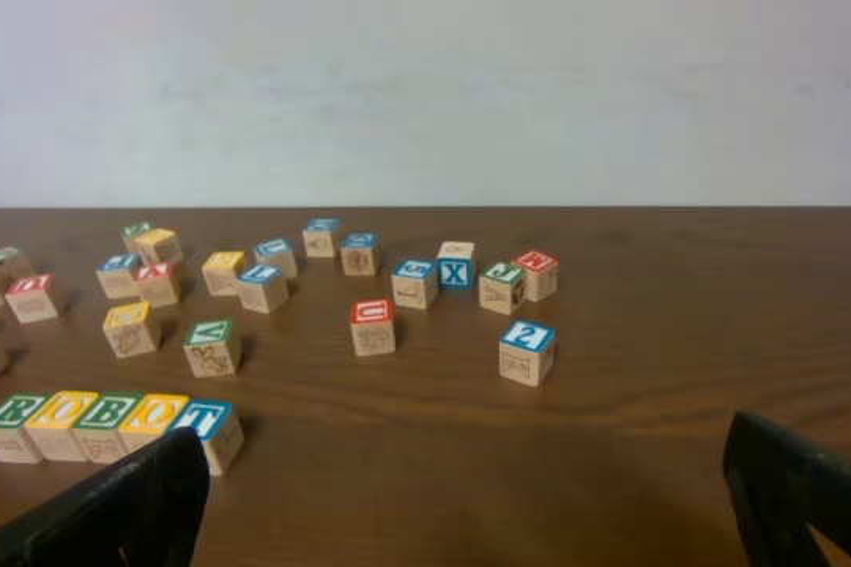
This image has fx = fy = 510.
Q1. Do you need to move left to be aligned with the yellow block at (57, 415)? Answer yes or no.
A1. yes

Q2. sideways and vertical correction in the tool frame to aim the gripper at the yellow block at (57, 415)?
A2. left 9.4 inches and down 5.1 inches

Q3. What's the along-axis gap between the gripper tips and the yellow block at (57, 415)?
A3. 6.7 inches

